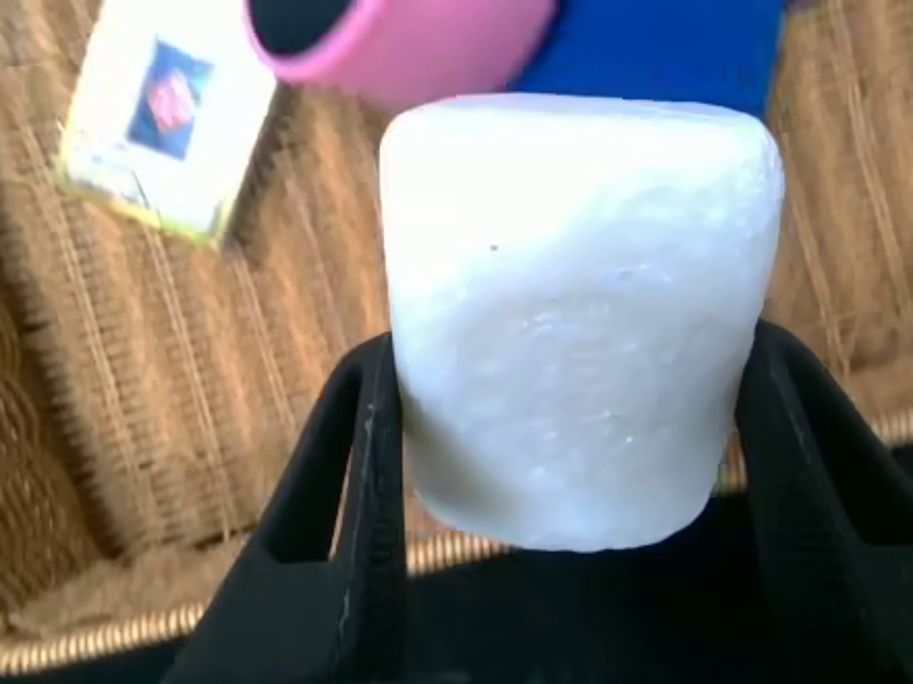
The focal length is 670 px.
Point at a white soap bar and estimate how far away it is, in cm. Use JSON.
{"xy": [579, 208], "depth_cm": 9.4}
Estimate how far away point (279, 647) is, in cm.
6.8
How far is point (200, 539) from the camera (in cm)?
25.3
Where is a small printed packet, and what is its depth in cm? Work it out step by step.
Pixel: (175, 90)
Edges: (81, 72), (259, 135)
Size in the image = √((259 - 81)² + (135 - 72)²) = 189 px
Physical size ≈ 6.4 cm
Distance = focal length × physical size / size in the image = 670 × 6.4 / 189 = 22.7 cm
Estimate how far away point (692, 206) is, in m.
0.10
